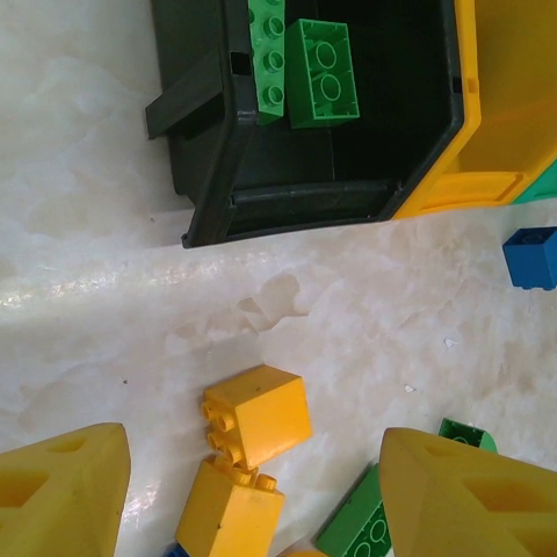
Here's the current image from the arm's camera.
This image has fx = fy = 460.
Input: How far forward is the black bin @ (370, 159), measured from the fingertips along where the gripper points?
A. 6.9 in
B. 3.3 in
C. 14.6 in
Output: A
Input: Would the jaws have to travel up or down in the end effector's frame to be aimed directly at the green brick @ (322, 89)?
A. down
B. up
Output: B
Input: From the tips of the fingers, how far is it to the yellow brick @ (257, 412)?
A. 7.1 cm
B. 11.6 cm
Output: B
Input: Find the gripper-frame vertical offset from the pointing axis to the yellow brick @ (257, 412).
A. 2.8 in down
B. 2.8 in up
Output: A
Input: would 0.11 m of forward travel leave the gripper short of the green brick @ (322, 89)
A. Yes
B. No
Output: A
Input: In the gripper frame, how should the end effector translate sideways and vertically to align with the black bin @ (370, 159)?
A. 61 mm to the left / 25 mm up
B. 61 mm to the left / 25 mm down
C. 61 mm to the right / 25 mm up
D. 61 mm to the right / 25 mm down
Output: C
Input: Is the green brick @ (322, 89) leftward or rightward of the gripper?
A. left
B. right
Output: B
